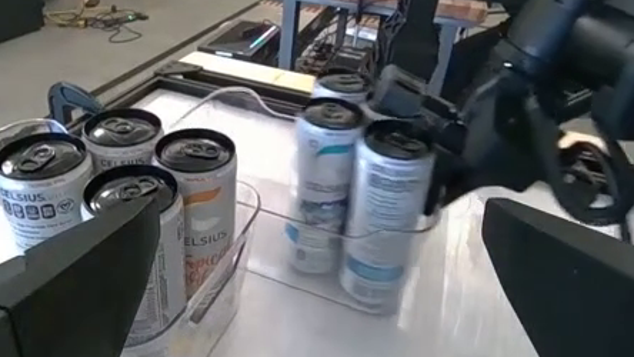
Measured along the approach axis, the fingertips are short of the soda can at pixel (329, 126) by 10 inches.
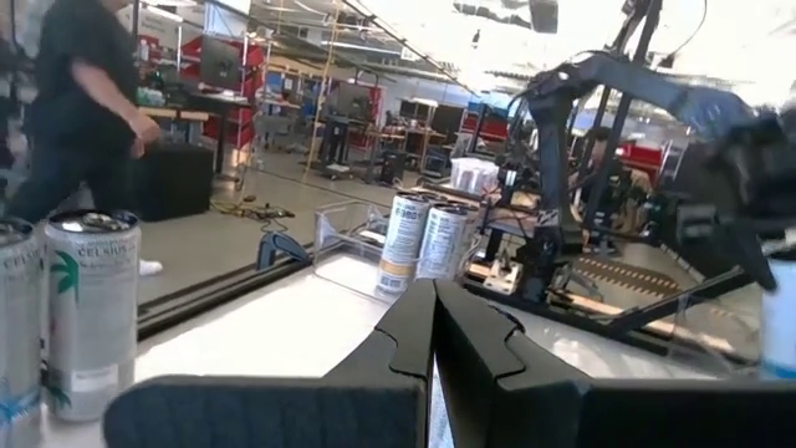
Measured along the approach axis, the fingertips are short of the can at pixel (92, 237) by 6 inches.
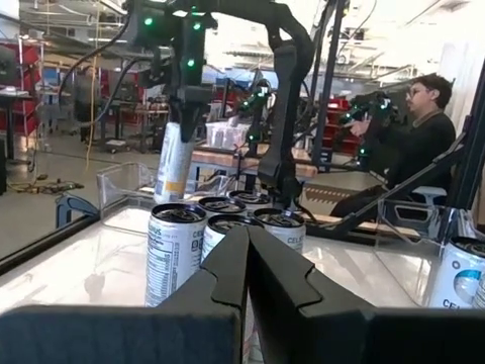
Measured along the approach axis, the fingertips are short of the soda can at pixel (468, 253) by 7 inches.
